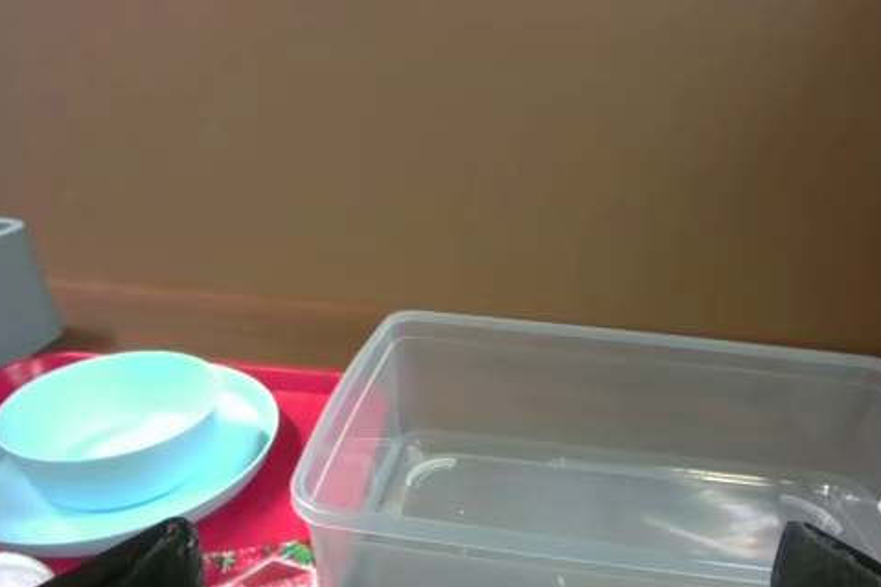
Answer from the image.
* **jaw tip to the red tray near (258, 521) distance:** 28 centimetres
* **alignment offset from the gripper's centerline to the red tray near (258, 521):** 13 centimetres left, 17 centimetres down
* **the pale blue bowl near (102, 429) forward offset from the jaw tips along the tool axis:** 26 centimetres
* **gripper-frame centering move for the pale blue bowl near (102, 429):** 26 centimetres left, 16 centimetres down
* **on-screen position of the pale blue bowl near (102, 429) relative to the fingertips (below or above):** above
